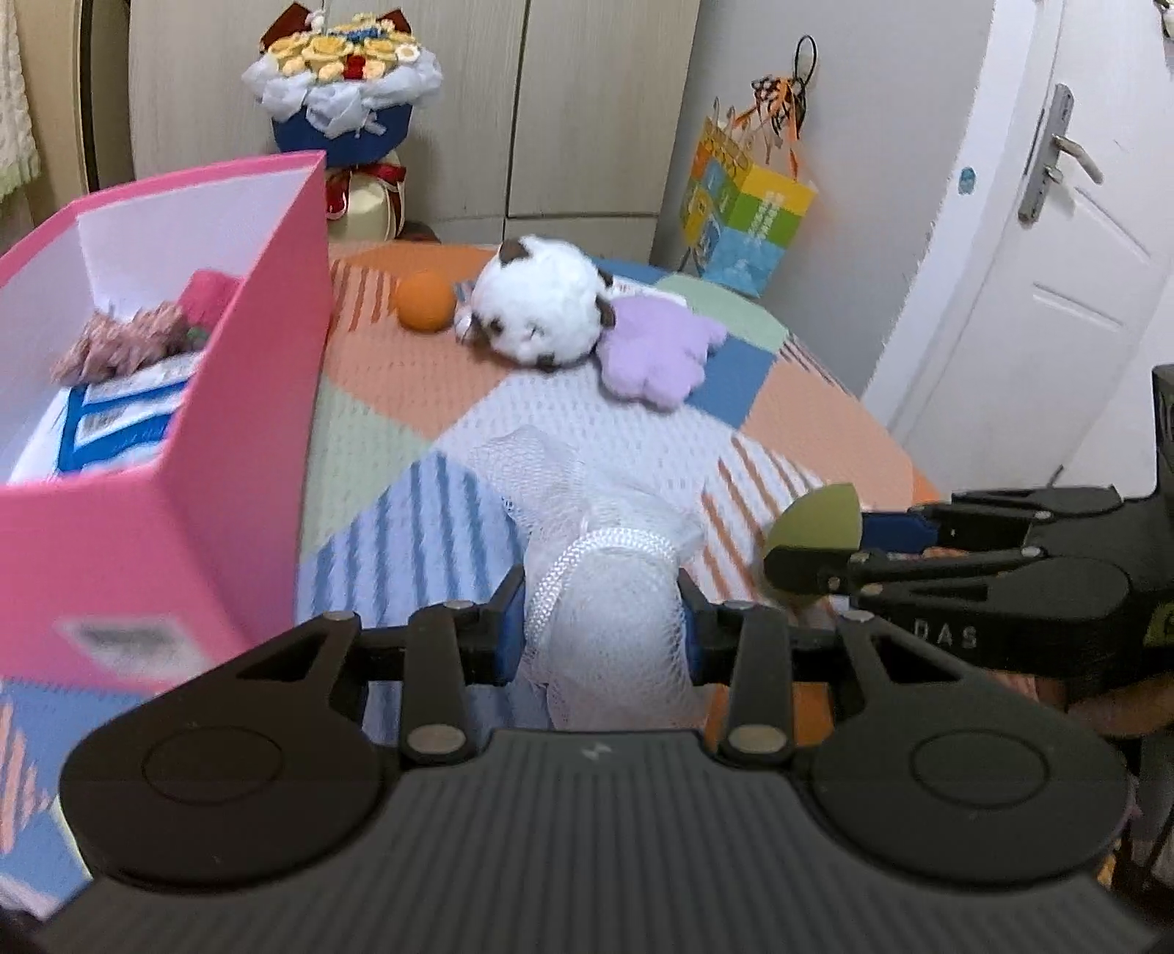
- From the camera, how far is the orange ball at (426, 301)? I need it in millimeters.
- The estimated depth of the orange ball at (426, 301) from the camera is 323 millimeters.
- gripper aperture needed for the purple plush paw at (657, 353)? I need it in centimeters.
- A grasp on the purple plush paw at (657, 353) requires a jaw opening of about 6.2 centimeters.
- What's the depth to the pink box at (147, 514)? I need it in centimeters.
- The pink box at (147, 514) sits 8.6 centimeters from the camera.
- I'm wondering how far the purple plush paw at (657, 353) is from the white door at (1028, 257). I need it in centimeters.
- Straight-line distance, the white door at (1028, 257) to the purple plush paw at (657, 353): 69.9 centimeters.
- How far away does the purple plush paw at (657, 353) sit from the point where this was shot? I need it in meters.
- The z-distance from the camera to the purple plush paw at (657, 353) is 0.298 meters.
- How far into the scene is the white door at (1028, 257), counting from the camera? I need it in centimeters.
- Seen from the camera, the white door at (1028, 257) lies at a depth of 57.2 centimeters.
